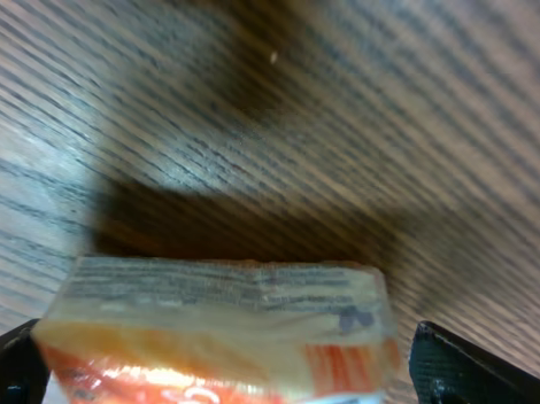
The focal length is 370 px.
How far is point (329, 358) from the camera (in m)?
0.071
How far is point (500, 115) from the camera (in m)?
0.075
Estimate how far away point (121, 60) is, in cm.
7.5
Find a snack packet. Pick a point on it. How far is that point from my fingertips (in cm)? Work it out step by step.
Where the fingertips would meet: pixel (227, 341), depth ≈ 9.5 cm
Snack packet: pixel (171, 336), depth ≈ 7.4 cm
Forward = object depth - fingertip depth = 7.4 - 9.5 = -2.1 cm
Right of the fingertips ≈ -1.1 cm
Down from the fingertips ≈ -0.9 cm
Total distance = √(forward² + right² + down²) = √((-2.1)² + (-1.1)² + (-0.9)²) = 2.5 cm
